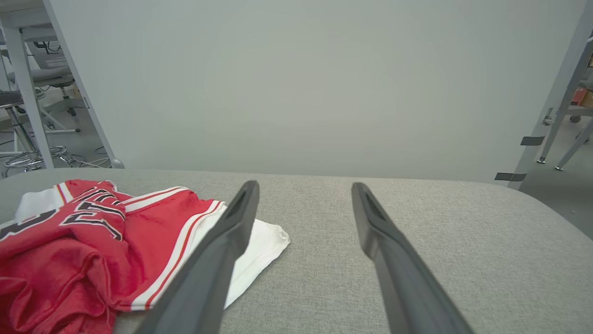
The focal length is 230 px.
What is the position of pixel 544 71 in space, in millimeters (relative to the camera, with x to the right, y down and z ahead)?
(482, -185, 419)

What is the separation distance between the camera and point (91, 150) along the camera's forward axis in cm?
154.1

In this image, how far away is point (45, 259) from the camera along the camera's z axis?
0.181m

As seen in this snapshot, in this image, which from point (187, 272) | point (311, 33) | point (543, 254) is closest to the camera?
point (187, 272)

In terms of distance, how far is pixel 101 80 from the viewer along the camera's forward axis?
0.646m

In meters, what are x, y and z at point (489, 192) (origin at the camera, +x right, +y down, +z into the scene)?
(0.313, 0.042, 0.364)

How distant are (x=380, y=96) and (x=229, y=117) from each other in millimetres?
382

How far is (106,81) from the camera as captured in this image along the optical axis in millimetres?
643

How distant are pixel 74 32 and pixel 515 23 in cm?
102.3

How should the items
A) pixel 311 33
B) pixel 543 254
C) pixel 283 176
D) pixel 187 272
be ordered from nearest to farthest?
pixel 187 272 → pixel 543 254 → pixel 283 176 → pixel 311 33

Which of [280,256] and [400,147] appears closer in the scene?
[280,256]

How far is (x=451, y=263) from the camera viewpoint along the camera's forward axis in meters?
0.235

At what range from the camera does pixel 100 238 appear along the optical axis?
20.2 cm

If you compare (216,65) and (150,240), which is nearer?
(150,240)

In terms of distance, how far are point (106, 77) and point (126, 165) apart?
0.295 metres

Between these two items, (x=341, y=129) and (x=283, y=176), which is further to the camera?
(x=341, y=129)

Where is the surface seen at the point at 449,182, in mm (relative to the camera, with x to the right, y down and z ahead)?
(275, 28, 408)

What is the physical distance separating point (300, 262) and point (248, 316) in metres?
0.070

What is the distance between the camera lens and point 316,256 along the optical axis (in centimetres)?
24.6

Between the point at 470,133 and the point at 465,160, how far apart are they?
0.068 meters

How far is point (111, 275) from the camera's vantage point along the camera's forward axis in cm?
19.2

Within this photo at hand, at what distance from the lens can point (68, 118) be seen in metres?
2.137

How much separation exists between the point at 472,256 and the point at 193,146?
0.690 metres
